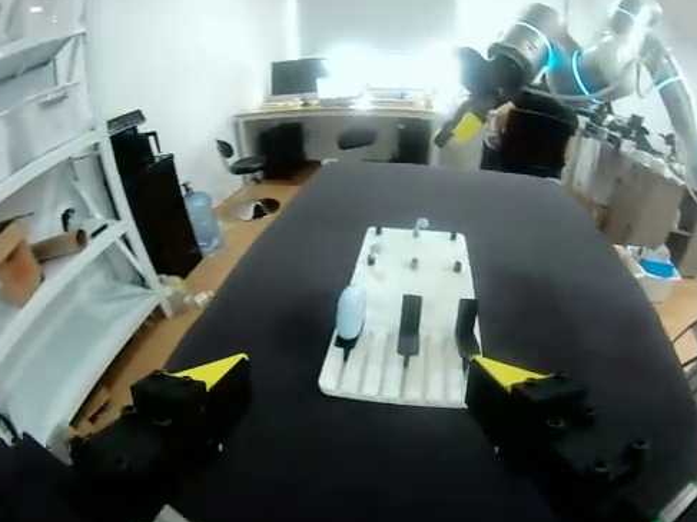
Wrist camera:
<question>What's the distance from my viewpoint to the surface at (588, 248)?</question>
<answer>approx. 41.9 cm</answer>
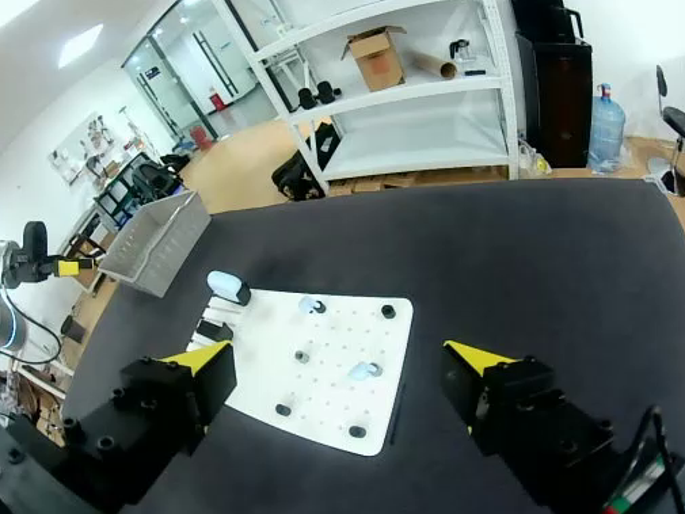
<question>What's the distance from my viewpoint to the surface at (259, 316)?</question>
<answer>approx. 34.9 cm</answer>
